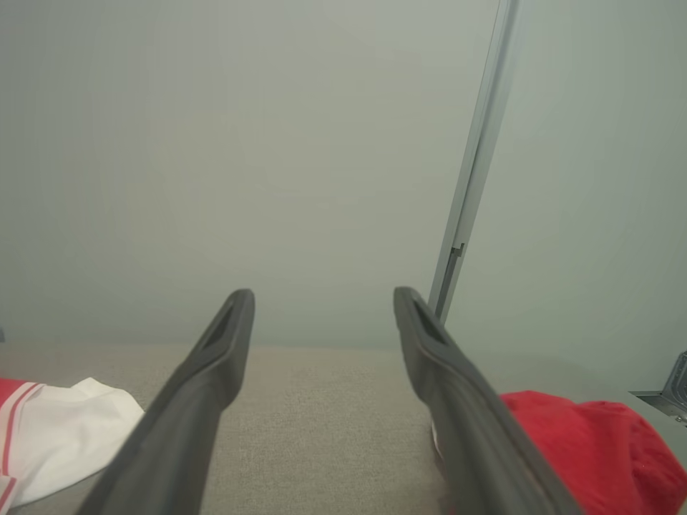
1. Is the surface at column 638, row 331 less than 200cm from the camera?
yes
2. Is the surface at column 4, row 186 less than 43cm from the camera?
no
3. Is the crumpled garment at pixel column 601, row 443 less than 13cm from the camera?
no
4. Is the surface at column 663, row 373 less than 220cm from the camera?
yes
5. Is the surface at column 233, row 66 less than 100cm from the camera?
yes
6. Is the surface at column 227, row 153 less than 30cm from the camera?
no
